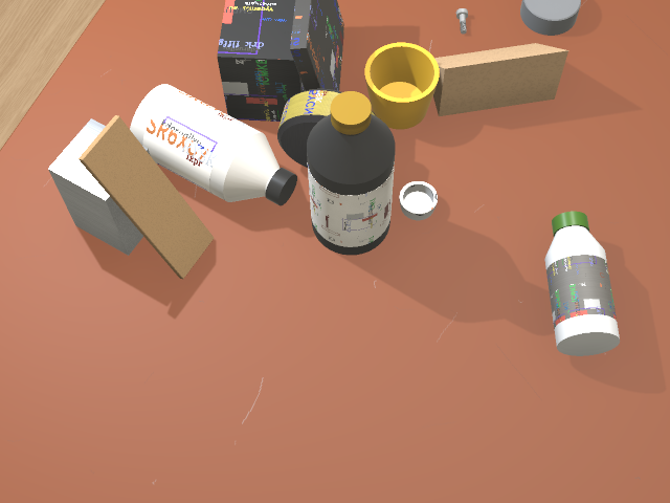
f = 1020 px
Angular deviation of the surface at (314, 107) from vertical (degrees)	76°
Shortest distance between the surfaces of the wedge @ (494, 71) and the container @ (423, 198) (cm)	8.1 centimetres
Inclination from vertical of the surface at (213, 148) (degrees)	67°
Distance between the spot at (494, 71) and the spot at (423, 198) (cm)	12.7 centimetres
